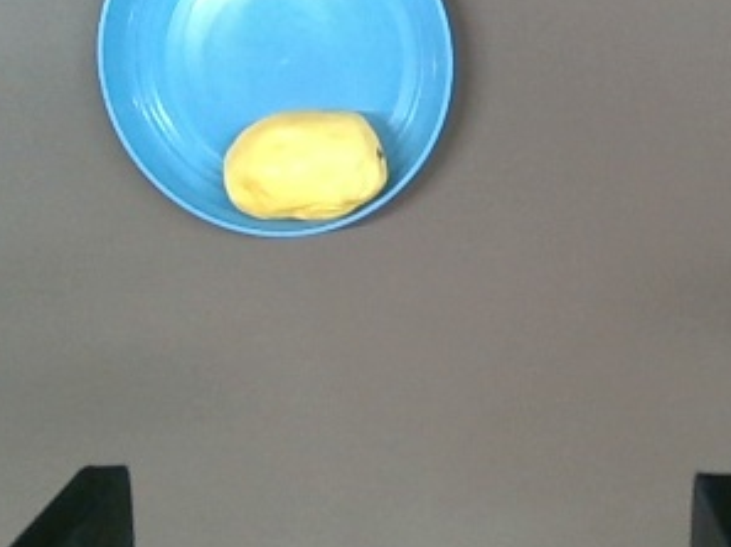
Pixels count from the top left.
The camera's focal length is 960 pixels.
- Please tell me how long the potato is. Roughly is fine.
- ~9 cm
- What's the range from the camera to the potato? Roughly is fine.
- ~52 cm
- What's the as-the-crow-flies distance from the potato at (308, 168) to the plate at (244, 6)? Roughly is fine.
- ~11 cm
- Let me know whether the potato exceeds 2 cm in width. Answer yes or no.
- yes
